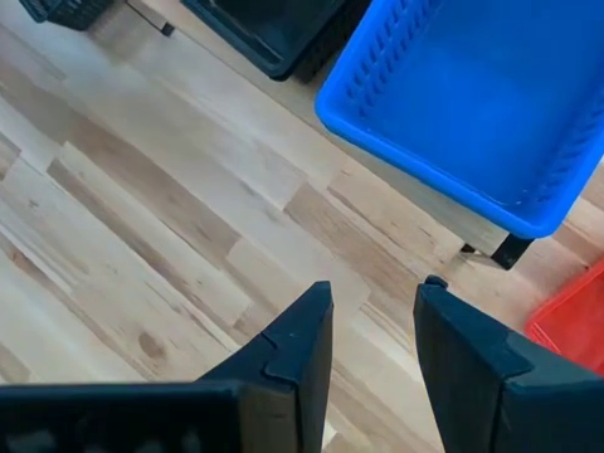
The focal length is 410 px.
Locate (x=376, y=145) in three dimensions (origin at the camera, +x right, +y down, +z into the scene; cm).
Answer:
(3.2, -3.5, 17.3)

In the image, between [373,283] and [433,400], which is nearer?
[433,400]

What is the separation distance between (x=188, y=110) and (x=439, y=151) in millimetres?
306

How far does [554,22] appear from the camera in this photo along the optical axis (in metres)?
0.203

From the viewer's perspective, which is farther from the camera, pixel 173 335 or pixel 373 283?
pixel 173 335

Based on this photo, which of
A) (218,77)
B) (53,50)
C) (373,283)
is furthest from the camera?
(53,50)

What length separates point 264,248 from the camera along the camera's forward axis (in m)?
0.413

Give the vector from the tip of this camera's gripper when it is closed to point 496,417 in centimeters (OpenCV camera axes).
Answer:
(1.0, 1.1, -4.7)

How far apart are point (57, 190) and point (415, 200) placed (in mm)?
413

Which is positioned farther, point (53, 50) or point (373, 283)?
point (53, 50)

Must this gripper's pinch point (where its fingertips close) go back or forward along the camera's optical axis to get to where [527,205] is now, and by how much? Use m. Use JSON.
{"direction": "forward", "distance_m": 0.075}

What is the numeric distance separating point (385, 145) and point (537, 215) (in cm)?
7.1

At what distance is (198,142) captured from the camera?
0.435 m

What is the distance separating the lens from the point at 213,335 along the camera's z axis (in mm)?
423

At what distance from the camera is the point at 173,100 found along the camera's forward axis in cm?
44.3

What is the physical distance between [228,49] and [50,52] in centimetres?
32.8

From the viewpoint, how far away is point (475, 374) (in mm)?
67

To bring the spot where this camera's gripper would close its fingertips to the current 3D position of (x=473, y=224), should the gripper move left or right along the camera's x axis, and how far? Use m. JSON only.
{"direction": "right", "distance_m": 0.075}

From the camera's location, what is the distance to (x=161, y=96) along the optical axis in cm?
44.7

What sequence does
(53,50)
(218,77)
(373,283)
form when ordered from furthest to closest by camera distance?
(53,50)
(218,77)
(373,283)

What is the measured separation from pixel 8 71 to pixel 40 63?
0.044 metres

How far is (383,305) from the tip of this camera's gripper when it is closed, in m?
0.288

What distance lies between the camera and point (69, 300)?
0.464 m

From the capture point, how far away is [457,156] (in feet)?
0.697

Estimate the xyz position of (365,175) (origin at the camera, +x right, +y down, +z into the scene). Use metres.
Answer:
(0.062, -0.049, 0.392)

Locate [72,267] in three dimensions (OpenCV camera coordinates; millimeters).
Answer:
(-249, 45, 465)

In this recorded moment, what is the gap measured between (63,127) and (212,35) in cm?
29.0
